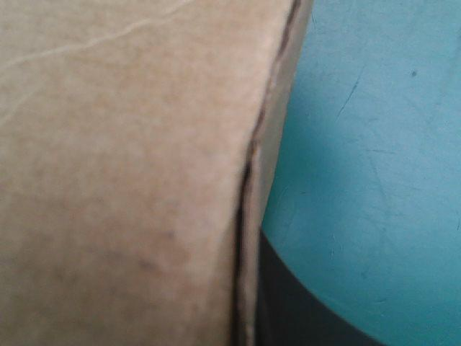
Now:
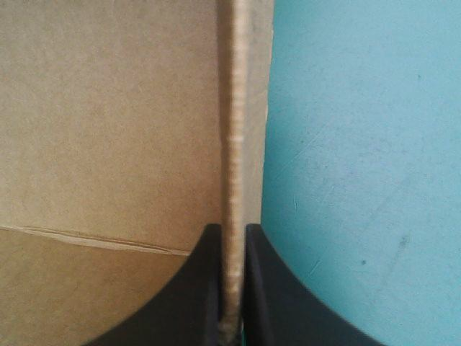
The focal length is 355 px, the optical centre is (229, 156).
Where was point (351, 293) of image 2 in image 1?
[403, 117]
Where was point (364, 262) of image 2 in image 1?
[415, 75]
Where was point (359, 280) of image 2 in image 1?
[411, 100]
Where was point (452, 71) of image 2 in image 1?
out of view
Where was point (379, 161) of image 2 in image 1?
out of view
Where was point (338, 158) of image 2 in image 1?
out of view
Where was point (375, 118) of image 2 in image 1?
out of view
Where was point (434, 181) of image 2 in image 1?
out of view
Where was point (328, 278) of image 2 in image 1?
[370, 107]
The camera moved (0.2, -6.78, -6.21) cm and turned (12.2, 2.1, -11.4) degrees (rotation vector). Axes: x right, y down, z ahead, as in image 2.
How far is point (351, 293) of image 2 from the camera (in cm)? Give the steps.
Same point in image 1: (403, 117)
Lens distortion: small
With the camera's turn undone = (403, 117) rotated by (-12.2, -2.1, 11.4) degrees = (385, 226)
Disparity in y = 226 - 293 = -67 px
Pixels from centre = 226 - 156 = 70 px
Depth = (focal length · move down - pixels from centre · move ahead) / disparity = (355 · (-6.78) - 70 · (-6.21)) / (-67) = (-2406.9 - (-434.7)) / (-67) = -1972.2 / (-67) = 29.4 cm
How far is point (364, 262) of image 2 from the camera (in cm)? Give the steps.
Same point in image 1: (415, 75)
Lens distortion: small
With the camera's turn undone = (415, 75) rotated by (-12.2, -2.1, 11.4) degrees = (401, 188)
Disparity in y = 188 - 262 = -74 px
Pixels from centre = 188 - 156 = 32 px
Depth = (focal length · move down - pixels from centre · move ahead) / disparity = (355 · (-6.78) - 32 · (-6.21)) / (-74) = (-2406.9 - (-198.72)) / (-74) = -2208.18 / (-74) = 29.8 cm
